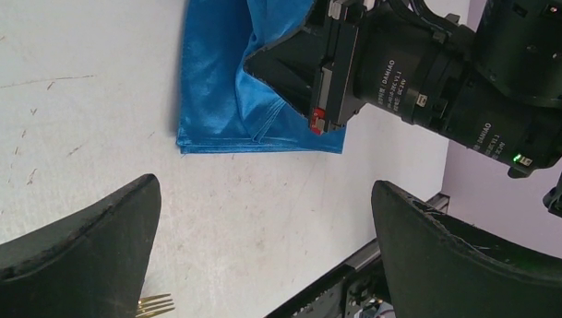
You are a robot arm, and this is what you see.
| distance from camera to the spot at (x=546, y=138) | 7.4 inches |
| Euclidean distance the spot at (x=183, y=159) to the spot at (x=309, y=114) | 5.4 inches |
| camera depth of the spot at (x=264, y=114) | 15.6 inches |
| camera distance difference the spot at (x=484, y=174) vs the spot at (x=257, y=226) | 15.7 inches |
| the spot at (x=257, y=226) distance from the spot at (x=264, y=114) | 5.0 inches |
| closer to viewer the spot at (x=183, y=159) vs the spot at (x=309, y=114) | The spot at (x=309, y=114) |
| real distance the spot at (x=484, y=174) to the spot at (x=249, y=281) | 24.0 inches |
